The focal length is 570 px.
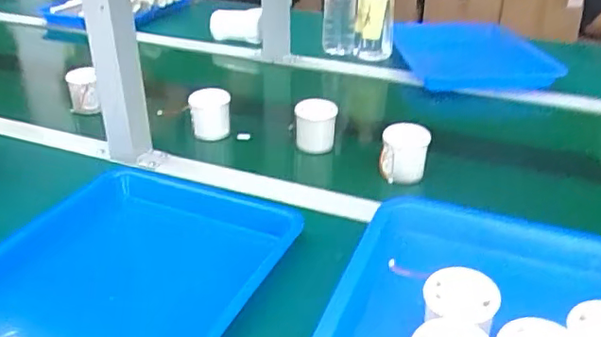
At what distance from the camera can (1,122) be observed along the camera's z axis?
2.752 feet

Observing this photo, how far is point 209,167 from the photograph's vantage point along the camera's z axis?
2.428ft

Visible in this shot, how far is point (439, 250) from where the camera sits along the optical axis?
576mm

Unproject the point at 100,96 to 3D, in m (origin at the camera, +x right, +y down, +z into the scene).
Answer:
(-0.293, -0.105, 0.839)

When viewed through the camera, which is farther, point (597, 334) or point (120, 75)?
point (120, 75)

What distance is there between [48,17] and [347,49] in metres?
0.702

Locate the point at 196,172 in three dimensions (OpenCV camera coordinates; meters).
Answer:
(-0.135, 0.005, 0.741)

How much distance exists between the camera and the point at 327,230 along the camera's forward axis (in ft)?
1.979

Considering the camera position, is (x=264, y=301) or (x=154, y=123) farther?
(x=154, y=123)

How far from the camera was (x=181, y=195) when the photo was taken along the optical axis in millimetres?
643

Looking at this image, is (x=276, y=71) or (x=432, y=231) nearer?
(x=432, y=231)

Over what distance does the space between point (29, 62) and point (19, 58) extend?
0.026 m

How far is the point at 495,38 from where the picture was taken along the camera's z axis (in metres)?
1.153

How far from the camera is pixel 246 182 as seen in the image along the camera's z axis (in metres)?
0.719

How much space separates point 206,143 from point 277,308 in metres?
0.369

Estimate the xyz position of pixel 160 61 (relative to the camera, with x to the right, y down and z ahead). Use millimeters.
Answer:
(-317, -241, 1291)

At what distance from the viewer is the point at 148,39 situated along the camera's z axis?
4.040 feet

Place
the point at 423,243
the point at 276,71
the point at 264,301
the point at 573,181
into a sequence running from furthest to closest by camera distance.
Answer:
the point at 276,71, the point at 573,181, the point at 423,243, the point at 264,301

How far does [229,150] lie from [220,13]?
48.0cm

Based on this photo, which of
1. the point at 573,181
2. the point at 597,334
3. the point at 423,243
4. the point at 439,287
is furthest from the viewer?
the point at 573,181

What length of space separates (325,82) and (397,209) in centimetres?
52.3

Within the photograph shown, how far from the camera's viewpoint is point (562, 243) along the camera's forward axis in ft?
1.835

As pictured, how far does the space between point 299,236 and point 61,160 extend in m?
0.380
